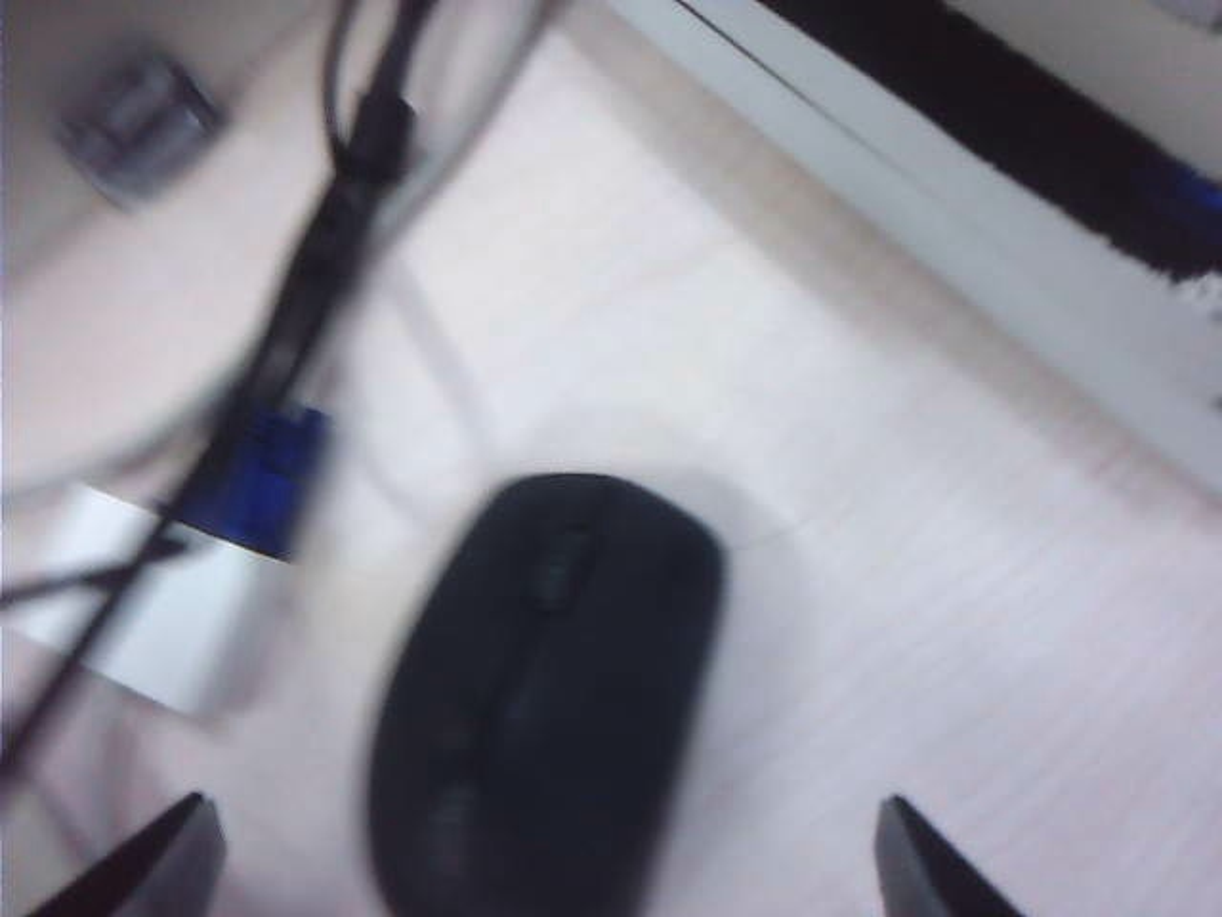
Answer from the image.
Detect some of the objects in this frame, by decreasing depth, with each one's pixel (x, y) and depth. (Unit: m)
- white and blue connector: [189, 633], 0.199 m
- black computer mouse: [537, 711], 0.155 m

